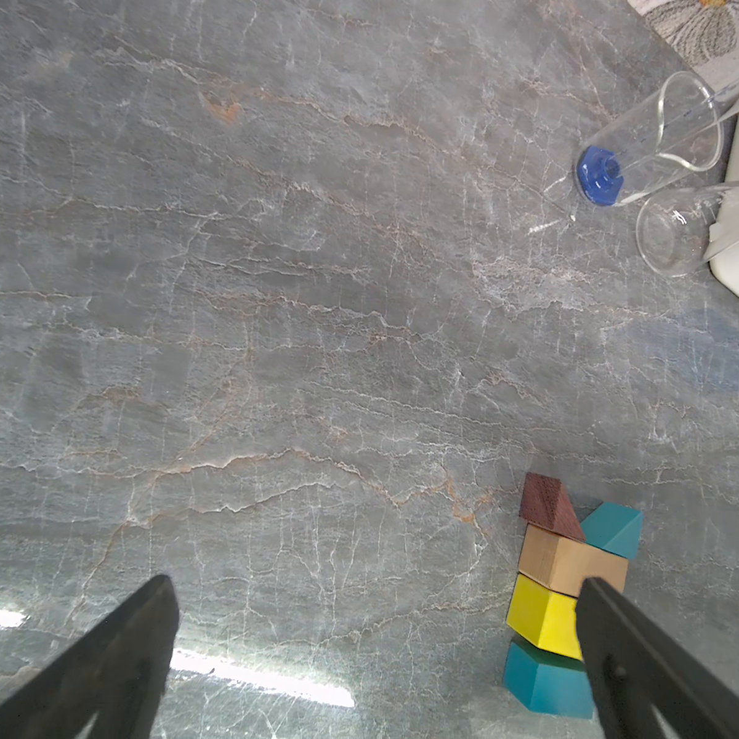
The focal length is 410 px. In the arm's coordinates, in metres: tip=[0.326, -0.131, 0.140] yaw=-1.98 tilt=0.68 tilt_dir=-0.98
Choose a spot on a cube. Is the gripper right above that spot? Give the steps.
Cube: pixel (560, 560)
Where the gripper would land: (272, 491)
Gap right in the image ≈ 0.161 m
Gap up in the image ≈ -0.045 m
Image right, in the arm's axes = (cos(yaw), sin(yaw)) = (cos(-1.98), sin(-1.98)) = (-0.398, -0.917)
Image up, in the arm's axes = (-sin(yaw), cos(yaw)) = (0.917, -0.398)
Move = gap right × image right + gap up × image up = 0.161 × (-0.398, -0.917) + (-0.045) × (0.917, -0.398) = (-0.105, -0.130) m
Target = tip + move = (0.326, -0.131) + (-0.105, -0.130) = (0.221, -0.261) m
Distance to move = √((-0.105)² + (-0.130)²) = 0.167 m
Lined up (within 0.02 m)? 0.167 ≥ 0.02, so no
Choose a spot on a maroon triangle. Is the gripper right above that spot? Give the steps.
Maroon triangle: pixel (547, 509)
Where the gripper would land: (272, 491)
Gap right in the image ≈ 0.159 m
Gap up in the image ≈ -0.018 m
Image right, in the arm's axes = (cos(yaw), sin(yaw)) = (cos(-1.98), sin(-1.98)) = (-0.398, -0.917)
Image up, in the arm's axes = (-sin(yaw), cos(yaw)) = (0.917, -0.398)
Move = gap right × image right + gap up × image up = 0.159 × (-0.398, -0.917) + (-0.018) × (0.917, -0.398) = (-0.080, -0.139) m
Target = tip + move = (0.326, -0.131) + (-0.080, -0.139) = (0.246, -0.270) m
Distance to move = √((-0.080)² + (-0.139)²) = 0.160 m
Lined up (within 0.02 m)? 0.160 ≥ 0.02, so no
